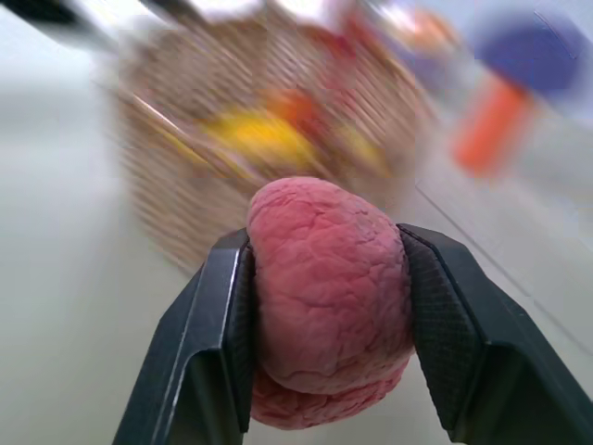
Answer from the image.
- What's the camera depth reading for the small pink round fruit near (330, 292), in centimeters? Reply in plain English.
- The depth is 7.0 cm.
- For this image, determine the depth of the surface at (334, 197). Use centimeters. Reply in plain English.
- I'd say 8.4 cm.
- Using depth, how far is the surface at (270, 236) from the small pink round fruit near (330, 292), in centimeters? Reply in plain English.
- Straight line: 1.8 cm.
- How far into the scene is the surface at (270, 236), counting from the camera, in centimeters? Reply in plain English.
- Around 7.9 cm.
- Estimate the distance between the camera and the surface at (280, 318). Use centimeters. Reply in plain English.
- About 7.0 cm from the camera.
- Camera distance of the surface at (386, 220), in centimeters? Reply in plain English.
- 8.8 cm from the camera.
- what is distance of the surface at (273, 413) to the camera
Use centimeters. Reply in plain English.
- 8.0 cm, roughly.
